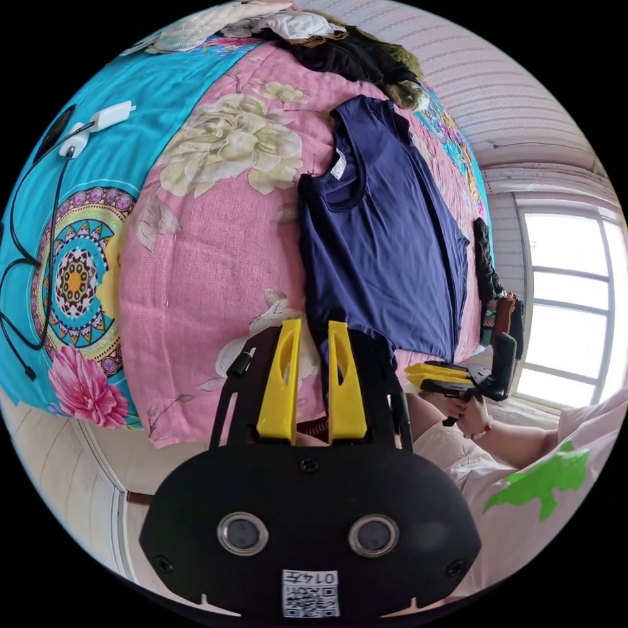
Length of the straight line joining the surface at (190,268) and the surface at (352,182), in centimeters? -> The distance from the surface at (190,268) to the surface at (352,182) is 24.4 cm.
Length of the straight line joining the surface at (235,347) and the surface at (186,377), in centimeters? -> The distance from the surface at (235,347) to the surface at (186,377) is 6.0 cm.
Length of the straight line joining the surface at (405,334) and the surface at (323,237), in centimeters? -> The distance from the surface at (405,334) to the surface at (323,237) is 24.2 cm.
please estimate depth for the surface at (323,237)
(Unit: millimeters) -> The surface at (323,237) has a depth from the camera of 190 mm.
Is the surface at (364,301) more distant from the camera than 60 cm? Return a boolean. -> false
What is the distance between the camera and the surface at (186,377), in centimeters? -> The surface at (186,377) lies at roughly 14.8 cm from the camera.
